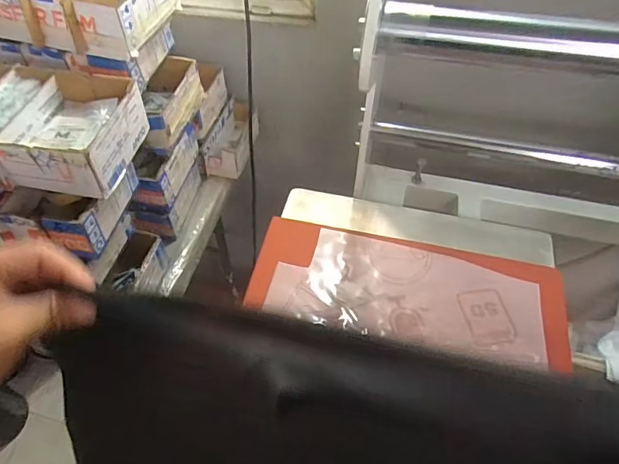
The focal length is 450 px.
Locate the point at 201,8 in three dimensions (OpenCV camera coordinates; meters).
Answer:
(-0.206, -0.424, 0.830)

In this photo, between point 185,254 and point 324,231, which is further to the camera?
point 185,254

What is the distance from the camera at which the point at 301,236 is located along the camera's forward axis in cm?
67.2

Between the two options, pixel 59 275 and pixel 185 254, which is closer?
pixel 59 275

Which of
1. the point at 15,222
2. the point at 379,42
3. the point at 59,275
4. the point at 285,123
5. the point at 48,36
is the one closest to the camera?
the point at 59,275

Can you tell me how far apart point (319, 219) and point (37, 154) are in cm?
40.0

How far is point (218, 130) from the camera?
92.1 cm

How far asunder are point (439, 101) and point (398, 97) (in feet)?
0.262

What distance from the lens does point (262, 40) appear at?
2.903 feet

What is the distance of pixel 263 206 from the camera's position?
1.031 meters

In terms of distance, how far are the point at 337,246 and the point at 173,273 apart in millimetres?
314

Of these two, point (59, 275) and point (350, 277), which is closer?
point (59, 275)

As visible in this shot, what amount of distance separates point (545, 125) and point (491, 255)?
369 mm

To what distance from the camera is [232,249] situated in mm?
1232

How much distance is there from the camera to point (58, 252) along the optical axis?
282mm

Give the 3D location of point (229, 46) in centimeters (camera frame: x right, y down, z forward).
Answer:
(-16.3, -37.9, 89.9)

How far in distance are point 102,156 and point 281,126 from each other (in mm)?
510

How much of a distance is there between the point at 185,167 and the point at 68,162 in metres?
0.299

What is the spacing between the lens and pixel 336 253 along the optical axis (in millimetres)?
656

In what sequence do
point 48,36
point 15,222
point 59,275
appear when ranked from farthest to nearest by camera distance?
point 48,36
point 15,222
point 59,275

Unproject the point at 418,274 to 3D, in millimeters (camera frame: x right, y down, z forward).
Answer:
(148, 58, 627)

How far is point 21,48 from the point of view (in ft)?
2.121

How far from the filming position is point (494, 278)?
62.8 cm
